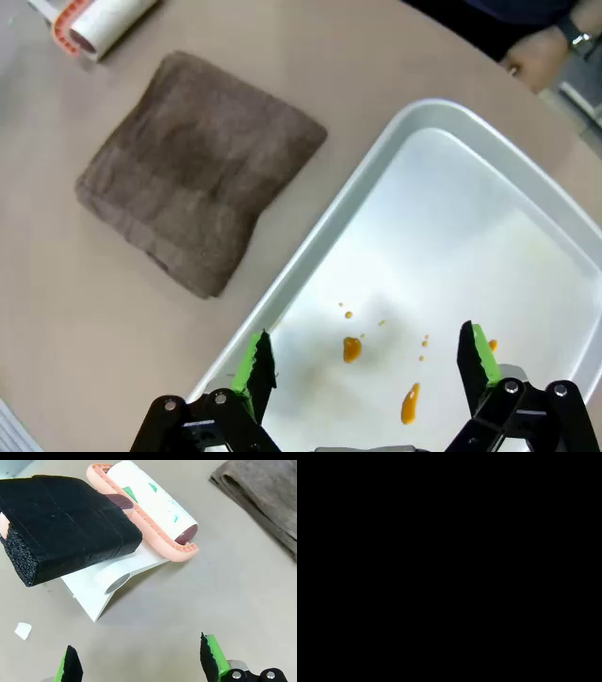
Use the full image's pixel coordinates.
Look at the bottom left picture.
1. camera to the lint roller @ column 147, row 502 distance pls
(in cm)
19.4 centimeters.
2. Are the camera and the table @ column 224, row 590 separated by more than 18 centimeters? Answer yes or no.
Yes.
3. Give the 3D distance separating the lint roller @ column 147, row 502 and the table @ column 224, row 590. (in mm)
127 millimeters.
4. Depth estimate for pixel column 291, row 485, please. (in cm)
24.7 centimeters.
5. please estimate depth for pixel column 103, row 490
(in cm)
19.5 centimeters.
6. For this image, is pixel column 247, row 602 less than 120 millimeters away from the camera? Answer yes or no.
No.
